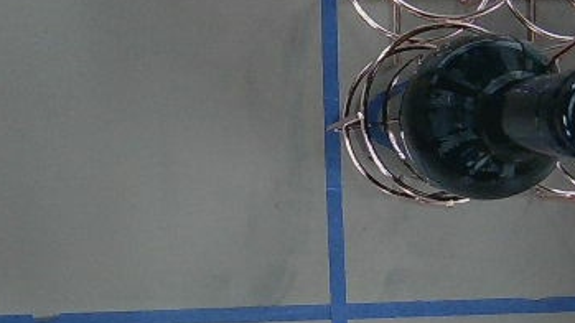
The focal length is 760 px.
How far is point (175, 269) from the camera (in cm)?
47.4
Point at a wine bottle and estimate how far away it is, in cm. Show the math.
Location: (485, 116)
Endpoints: (480, 198), (529, 44)
Apparent span = sqrt((529 - 480)^2 + (198 - 44)^2) = 162 px
Actual span ≈ 6.6 cm
Distance = focal length * actual span / apparent span = 760 * 6.6 / 162 = 31.0 cm
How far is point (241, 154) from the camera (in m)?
0.476
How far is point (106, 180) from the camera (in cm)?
47.4
